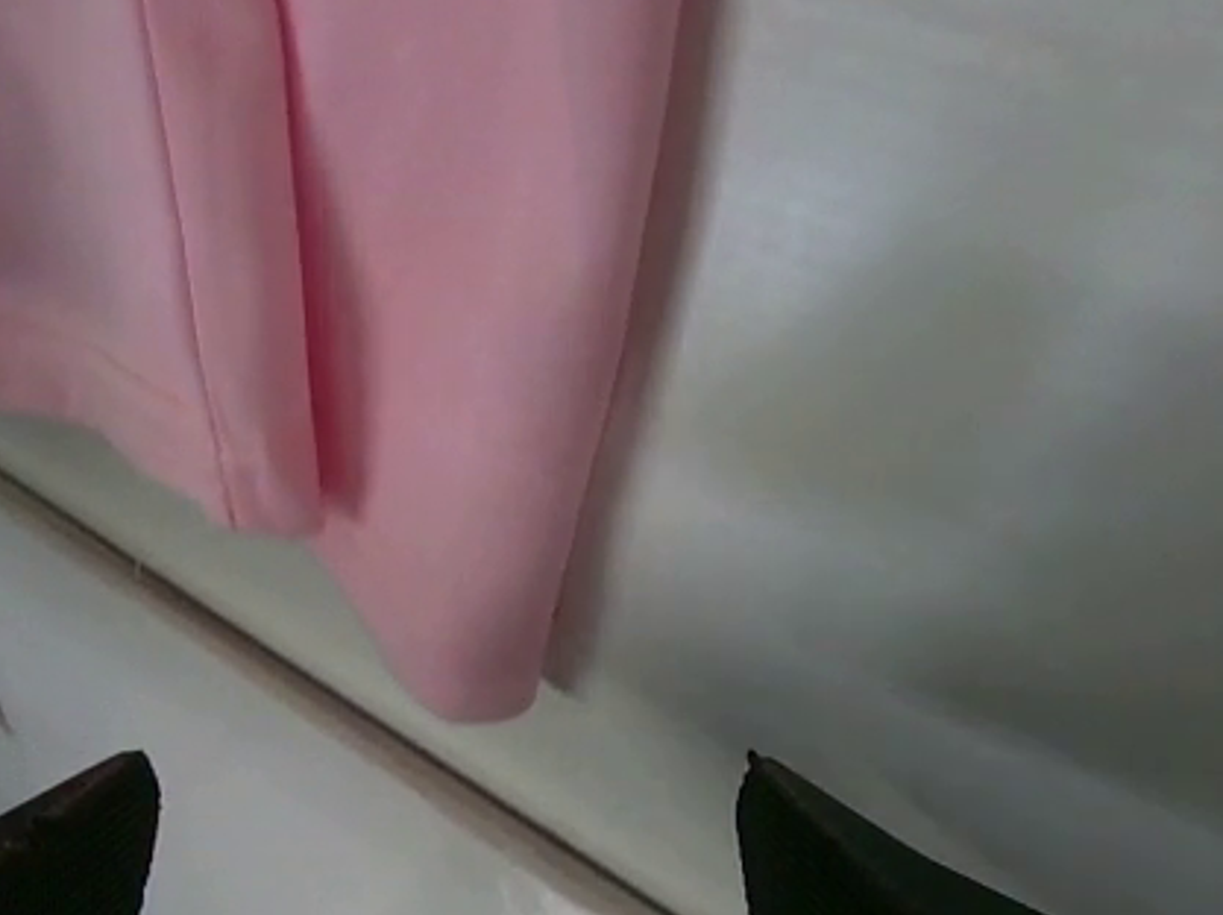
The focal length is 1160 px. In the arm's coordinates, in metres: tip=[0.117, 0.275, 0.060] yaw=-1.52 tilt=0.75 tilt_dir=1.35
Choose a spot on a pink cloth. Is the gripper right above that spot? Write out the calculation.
Pink cloth: pixel (271, 212)
Where the gripper would land: (655, 613)
Offset right in the picture: about -0.067 m
Offset up in the picture: about 0.048 m
Picture right, in the arm's axes = (cos(yaw), sin(yaw)) = (cos(-1.52), sin(-1.52)) = (0.051, -0.999)
Picture up, in the arm's axes = (-sin(yaw), cos(yaw)) = (0.999, 0.051)
Move = offset right * picture right + offset up * picture up = -0.067 * (0.051, -0.999) + 0.048 * (0.999, 0.051) = (0.045, 0.069) m
Target = tip + move = (0.117, 0.275) + (0.045, 0.069) = (0.162, 0.344) m
Length of the move = sqrt(0.045^2 + 0.069^2) = 0.082 m
Lined up (within 0.02 m)? 0.082 >= 0.02, so no
